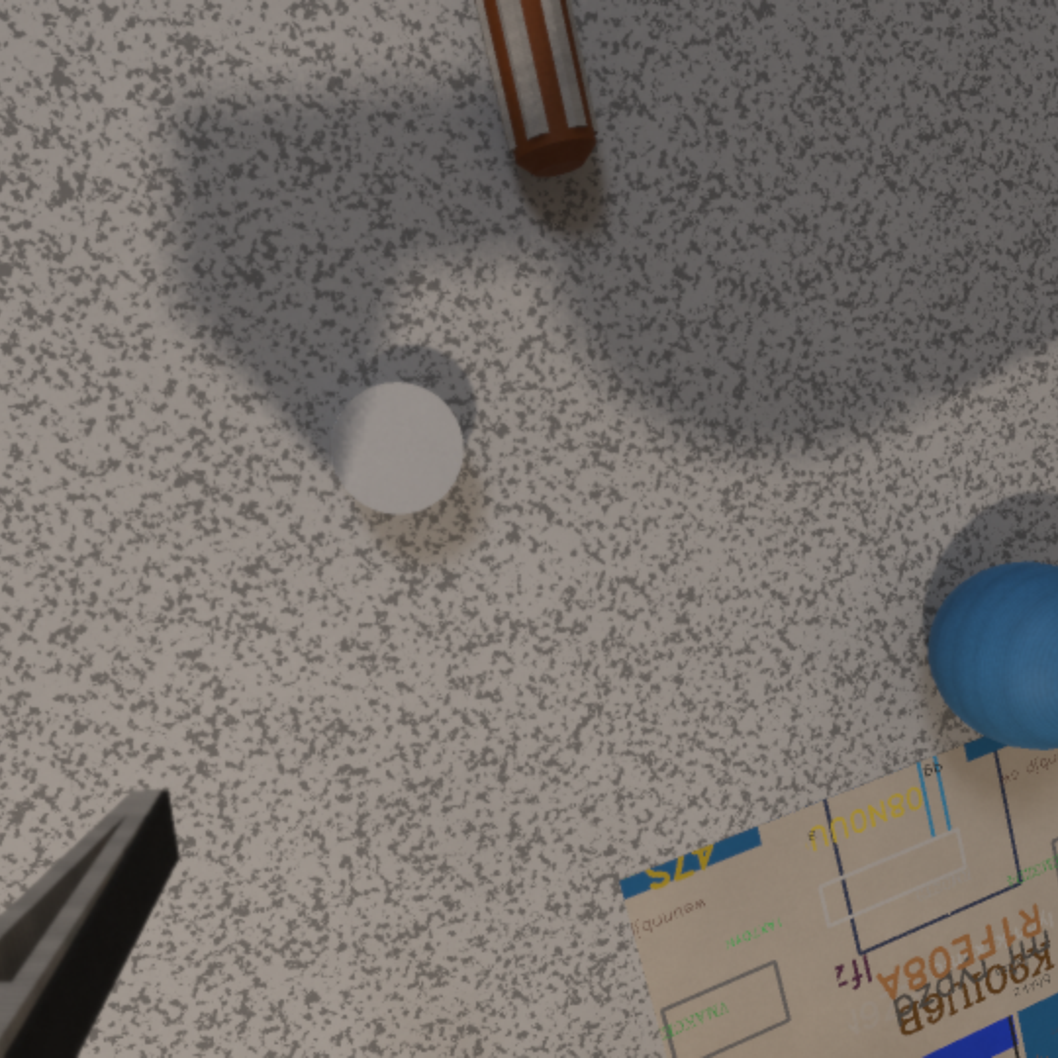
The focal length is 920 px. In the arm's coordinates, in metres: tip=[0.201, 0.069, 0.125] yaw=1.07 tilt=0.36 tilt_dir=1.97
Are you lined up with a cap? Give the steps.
Cap: at (396, 447)
Going straight down, the gripper lands at: (484, 652)
Offset right in the picture: about -0.019 m
Offset up in the picture: about 0.041 m
Picture right, in the arm's axes = (cos(yaw), sin(yaw)) = (cos(1.07), sin(1.07)) = (0.480, 0.877)
Picture up, in the arm's axes = (-sin(yaw), cos(yaw)) = (-0.877, 0.480)
Move = offset right * picture right + offset up * picture up = -0.019 * (0.480, 0.877) + 0.041 * (-0.877, 0.480) = (-0.045, 0.003) m
New position = tip + move = (0.201, 0.069) + (-0.045, 0.003) = (0.156, 0.072) m
Distance to move = sqrt((-0.045)^2 + 0.003^2) = 0.045 m
Lined up (within 0.02 m)? 0.045 >= 0.02, so no
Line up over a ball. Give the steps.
Ball: at (1033, 655)
Going straight down, the gripper lands at: (484, 652)
Offset right in the picture: about 0.102 m
Offset up in the picture: about 0.002 m
Picture right, in the arm's axes = (cos(yaw), sin(yaw)) = (cos(1.07), sin(1.07)) = (0.480, 0.877)
Picture up, in the arm's axes = (-sin(yaw), cos(yaw)) = (-0.877, 0.480)
Move = offset right * picture right + offset up * picture up = 0.102 * (0.480, 0.877) + 0.002 * (-0.877, 0.480) = (0.047, 0.090) m
New position = tip + move = (0.201, 0.069) + (0.047, 0.090) = (0.248, 0.159) m
Distance to move = sqrt(0.047^2 + 0.090^2) = 0.102 m
Lined up already (within 0.02 m)? 0.102 >= 0.02, so no
